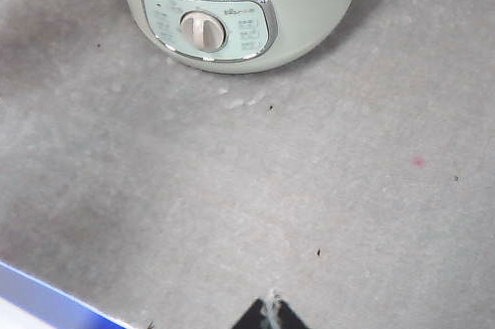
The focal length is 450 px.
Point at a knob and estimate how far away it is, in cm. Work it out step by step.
Location: (202, 30)
Opposite edges: (192, 44), (214, 17)
Size in the image = sqrt((214 - 192)**2 + (44 - 17)**2) = 35 px
True size ~ 3.0 cm
Depth = focal length * true size / size in the image = 450 * 3.0 / 35 = 38.6 cm
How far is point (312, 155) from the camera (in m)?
0.44
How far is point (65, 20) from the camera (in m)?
0.53
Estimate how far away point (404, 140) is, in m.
0.44
